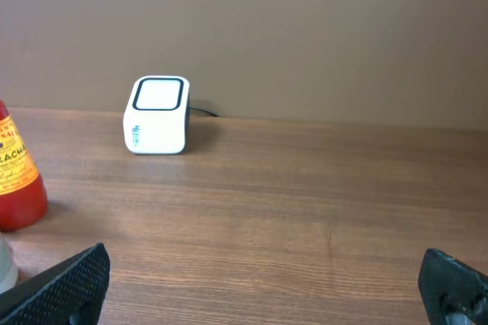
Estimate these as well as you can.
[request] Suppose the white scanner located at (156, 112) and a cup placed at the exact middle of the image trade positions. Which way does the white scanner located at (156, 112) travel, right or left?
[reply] right
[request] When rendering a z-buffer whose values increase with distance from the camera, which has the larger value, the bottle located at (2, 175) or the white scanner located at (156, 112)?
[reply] the white scanner
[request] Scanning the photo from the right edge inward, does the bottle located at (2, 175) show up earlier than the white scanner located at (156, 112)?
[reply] no
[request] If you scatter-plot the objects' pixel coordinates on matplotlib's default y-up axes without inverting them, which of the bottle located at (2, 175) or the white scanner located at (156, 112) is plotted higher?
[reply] the bottle
